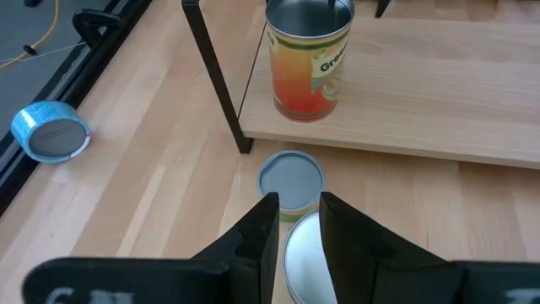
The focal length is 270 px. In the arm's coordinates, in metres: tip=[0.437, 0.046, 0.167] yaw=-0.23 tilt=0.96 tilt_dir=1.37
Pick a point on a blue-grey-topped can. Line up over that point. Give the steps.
Blue-grey-topped can: at (291, 176)
Going straight down, the gripper lands at: (294, 251)
Offset right in the picture ≈ 0.002 m
Offset up in the picture ≈ 0.092 m
Picture right, in the arm's axes = (cos(yaw), sin(yaw)) = (cos(-0.23), sin(-0.23)) = (0.974, -0.228)
Picture up, in the arm's axes = (-sin(yaw), cos(yaw)) = (0.228, 0.974)
Move = offset right * picture right + offset up * picture up = 0.002 * (0.974, -0.228) + 0.092 * (0.228, 0.974) = (0.023, 0.089) m
Goal = tip + move = (0.437, 0.046) + (0.023, 0.089) = (0.460, 0.135) m
Length of the move = sqrt(0.023^2 + 0.089^2) = 0.092 m
Lined up to begin with (within 0.02 m)? 0.092 >= 0.02, so no
